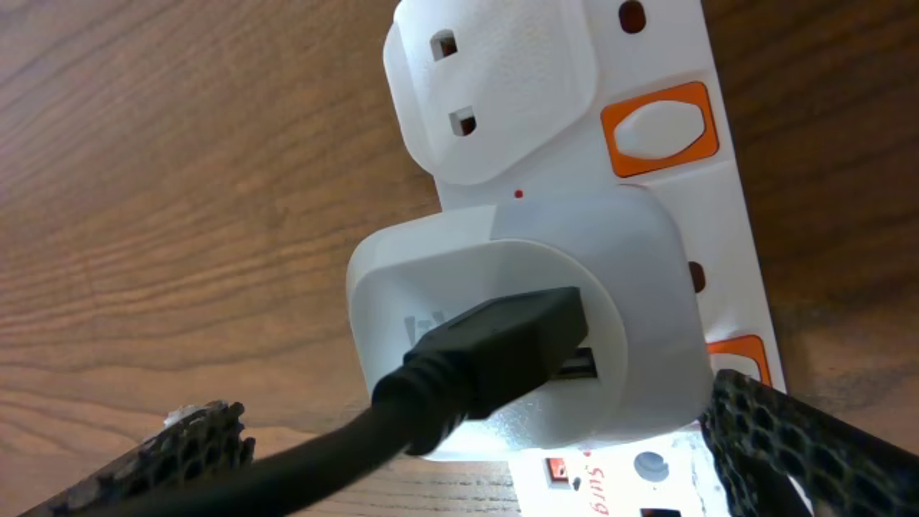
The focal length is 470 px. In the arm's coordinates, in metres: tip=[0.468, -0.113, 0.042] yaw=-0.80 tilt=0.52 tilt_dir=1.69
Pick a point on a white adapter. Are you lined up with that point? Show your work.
White adapter: at (595, 243)
Where the gripper would land: (454, 427)
Error right in the picture ≈ 0.026 m
Error up in the picture ≈ 0.039 m
Picture right, in the arm's axes = (cos(yaw), sin(yaw)) = (cos(-0.80), sin(-0.80)) = (0.697, -0.717)
Picture up, in the arm's axes = (-sin(yaw), cos(yaw)) = (0.717, 0.697)
Move = error right × picture right + error up × picture up = 0.026 × (0.697, -0.717) + 0.039 × (0.717, 0.697) = (0.046, 0.009) m
New position = tip + move = (0.468, -0.113) + (0.046, 0.009) = (0.514, -0.104) m
Length of the move = √(0.046² + 0.009²) = 0.047 m
Lined up (within 0.02 m)? 0.047 ≥ 0.02, so no
